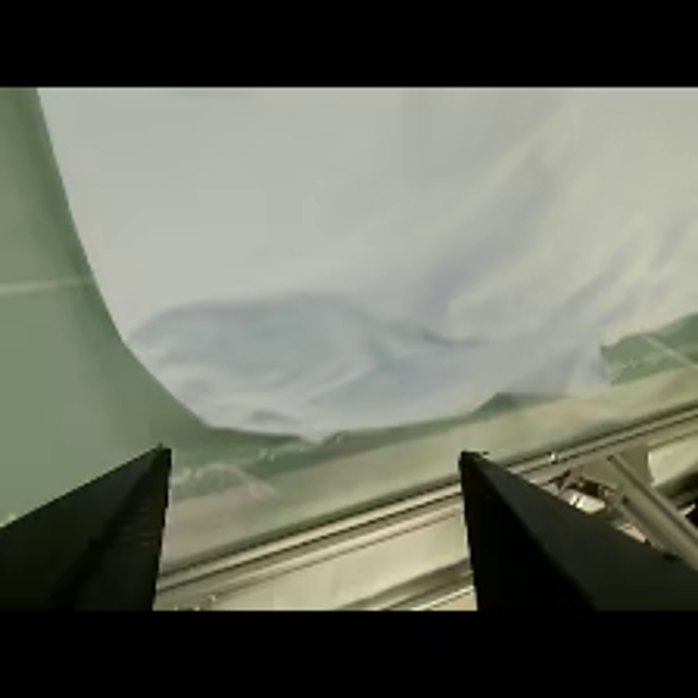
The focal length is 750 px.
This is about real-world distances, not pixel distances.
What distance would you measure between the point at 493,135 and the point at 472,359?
115 mm

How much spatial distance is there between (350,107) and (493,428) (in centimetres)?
23.1

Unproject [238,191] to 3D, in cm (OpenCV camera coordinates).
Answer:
(-2.8, -5.4, 23.9)

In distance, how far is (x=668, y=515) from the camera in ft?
1.59

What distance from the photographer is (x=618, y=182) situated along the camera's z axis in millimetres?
327

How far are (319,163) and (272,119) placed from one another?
2.4 cm

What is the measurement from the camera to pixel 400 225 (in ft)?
0.93

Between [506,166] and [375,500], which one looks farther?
[375,500]

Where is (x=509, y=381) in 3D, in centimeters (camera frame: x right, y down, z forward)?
(9.6, 1.1, 38.9)

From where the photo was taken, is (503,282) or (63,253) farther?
(503,282)

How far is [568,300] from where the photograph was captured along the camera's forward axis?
0.37 m

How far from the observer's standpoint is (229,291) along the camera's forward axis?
25.9 centimetres

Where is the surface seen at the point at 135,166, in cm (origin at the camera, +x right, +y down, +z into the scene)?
(-5.4, -5.6, 21.5)

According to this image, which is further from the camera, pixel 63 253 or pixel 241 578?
pixel 241 578

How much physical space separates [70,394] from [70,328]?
0.093 ft

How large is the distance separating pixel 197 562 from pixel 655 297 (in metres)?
0.28

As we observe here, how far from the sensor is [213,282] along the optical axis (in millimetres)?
253

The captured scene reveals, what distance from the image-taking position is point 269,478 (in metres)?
0.35

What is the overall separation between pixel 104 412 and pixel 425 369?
147mm

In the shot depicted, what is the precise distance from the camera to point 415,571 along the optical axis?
499 mm

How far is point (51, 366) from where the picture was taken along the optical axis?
0.25 metres
